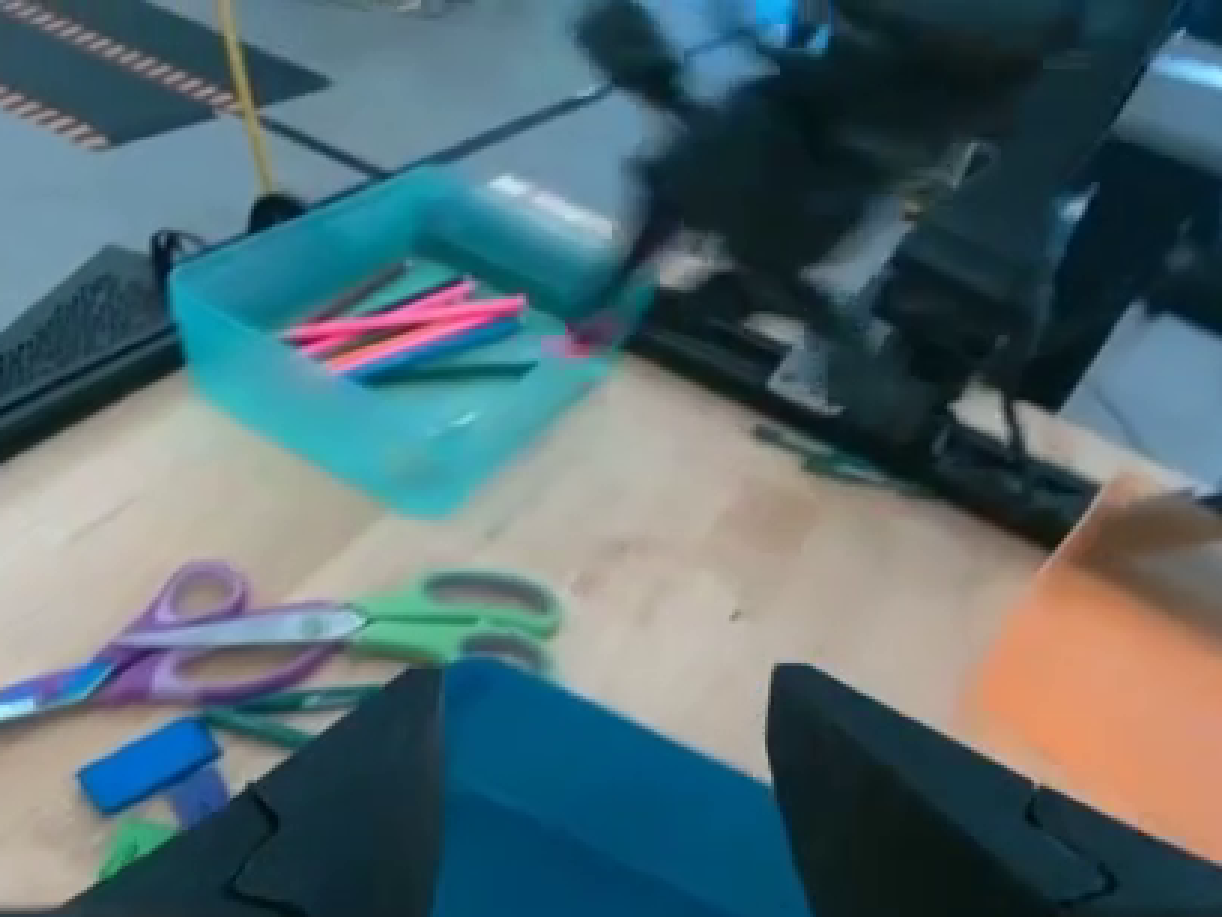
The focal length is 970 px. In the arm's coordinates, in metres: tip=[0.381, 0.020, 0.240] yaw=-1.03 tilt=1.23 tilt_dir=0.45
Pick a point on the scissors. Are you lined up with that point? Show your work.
Scissors: pixel (162, 640)
Where the gripper would land if lowered straight down: below the picture
Error right in the picture ≈ -0.109 m
Error up in the picture ≈ 0.210 m
Picture right, in the arm's axes = (cos(yaw), sin(yaw)) = (cos(-1.03), sin(-1.03)) = (0.515, -0.857)
Picture up, in the arm's axes = (-sin(yaw), cos(yaw)) = (0.857, 0.515)
Move = error right × picture right + error up × picture up = -0.109 × (0.515, -0.857) + 0.210 × (0.857, 0.515) = (0.124, 0.202) m
Goal = tip + move = (0.381, 0.020) + (0.124, 0.202) = (0.505, 0.222) m
Distance to move = √(0.124² + 0.202²) = 0.237 m
Lined up (within 0.02 m)? 0.237 ≥ 0.02, so no
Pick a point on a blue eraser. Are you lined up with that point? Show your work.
Blue eraser: pixel (150, 766)
Where the gripper would land if lowered straight down: below the picture
Error right in the picture ≈ -0.096 m
Error up in the picture ≈ 0.149 m
Picture right, in the arm's axes = (cos(yaw), sin(yaw)) = (cos(-1.03), sin(-1.03)) = (0.515, -0.857)
Picture up, in the arm's axes = (-sin(yaw), cos(yaw)) = (0.857, 0.515)
Move = error right × picture right + error up × picture up = -0.096 × (0.515, -0.857) + 0.149 × (0.857, 0.515) = (0.078, 0.159) m
Goal = tip + move = (0.381, 0.020) + (0.078, 0.159) = (0.459, 0.179) m
Distance to move = √(0.078² + 0.159²) = 0.177 m
Lined up (within 0.02 m)? 0.177 ≥ 0.02, so no
